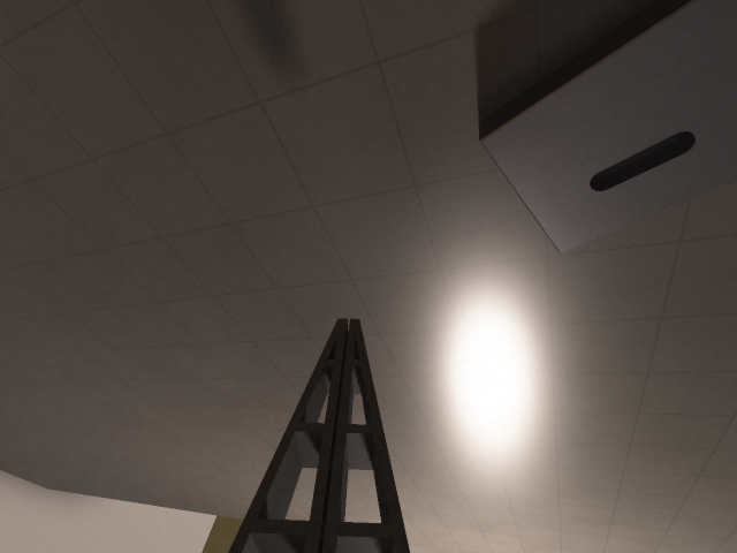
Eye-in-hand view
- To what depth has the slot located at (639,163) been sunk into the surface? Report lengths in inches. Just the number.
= 0.2
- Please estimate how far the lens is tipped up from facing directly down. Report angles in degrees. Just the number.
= 47
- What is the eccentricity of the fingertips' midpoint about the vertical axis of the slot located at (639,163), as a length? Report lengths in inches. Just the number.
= 4.0
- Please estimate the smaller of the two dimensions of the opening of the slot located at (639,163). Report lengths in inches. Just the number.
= 0.3
